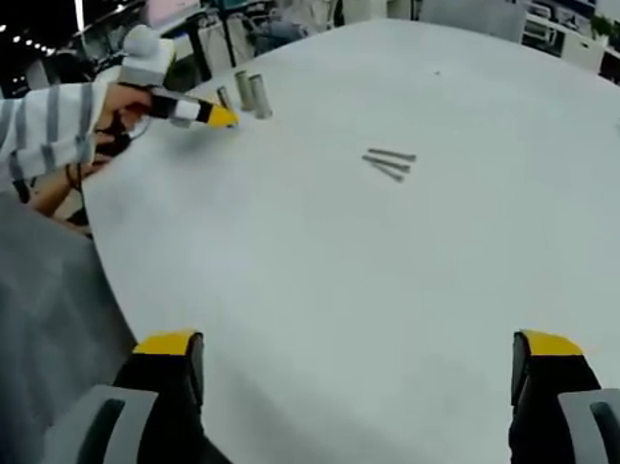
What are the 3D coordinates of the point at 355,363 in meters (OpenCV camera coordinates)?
(0.026, 0.085, 0.165)

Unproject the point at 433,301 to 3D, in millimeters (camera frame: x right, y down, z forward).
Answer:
(84, 50, 179)

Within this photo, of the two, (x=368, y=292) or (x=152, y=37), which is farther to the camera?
(x=152, y=37)

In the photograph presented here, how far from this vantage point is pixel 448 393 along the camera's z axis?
0.14 meters

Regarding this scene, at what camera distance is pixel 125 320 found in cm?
21.4

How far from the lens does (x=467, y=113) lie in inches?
12.62

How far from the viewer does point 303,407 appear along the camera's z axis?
0.15 metres

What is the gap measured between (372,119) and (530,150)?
0.21m

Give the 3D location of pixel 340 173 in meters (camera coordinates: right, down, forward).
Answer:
(0.030, -0.060, 0.280)

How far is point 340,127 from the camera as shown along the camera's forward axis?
13.24 inches

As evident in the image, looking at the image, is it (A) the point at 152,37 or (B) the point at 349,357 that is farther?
(A) the point at 152,37

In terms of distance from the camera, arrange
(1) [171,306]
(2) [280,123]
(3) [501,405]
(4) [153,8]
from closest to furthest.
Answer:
(3) [501,405], (1) [171,306], (2) [280,123], (4) [153,8]

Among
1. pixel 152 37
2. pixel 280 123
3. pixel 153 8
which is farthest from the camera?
pixel 153 8

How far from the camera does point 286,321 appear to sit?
0.629 feet

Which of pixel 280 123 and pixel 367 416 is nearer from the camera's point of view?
pixel 367 416

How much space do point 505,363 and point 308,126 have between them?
0.34 m

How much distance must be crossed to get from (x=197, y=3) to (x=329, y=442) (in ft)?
2.79

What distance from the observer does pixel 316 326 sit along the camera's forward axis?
7.32 inches

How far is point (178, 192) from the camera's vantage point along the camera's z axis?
31.1cm

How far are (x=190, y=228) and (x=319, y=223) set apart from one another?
0.434 ft

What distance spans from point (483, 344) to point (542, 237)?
11.6 centimetres

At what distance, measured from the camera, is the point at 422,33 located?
653 millimetres

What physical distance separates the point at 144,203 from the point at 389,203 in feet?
0.96
